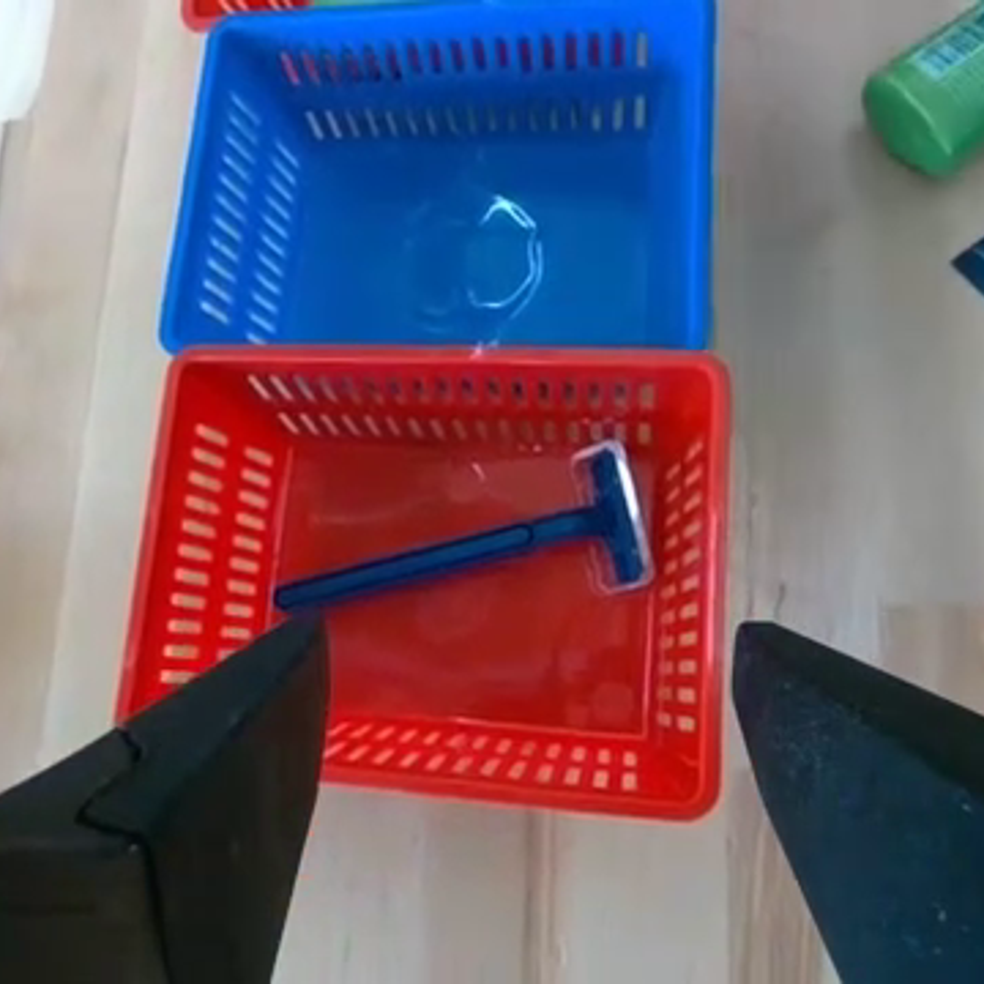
Measured along the approach axis, the fingertips are short of the blue basket @ x=444, y=189 by 23.3 cm.
In this camera frame, the fingers aim at the blue basket @ x=444, y=189 once they move up.
Seen from the wrist camera, the blue basket @ x=444, y=189 is offset from the fingertips by 1.4 cm left.
Counting only the direction the gripper points, the red basket @ x=430, y=599 is ahead of the jaw tips by 15.4 cm.
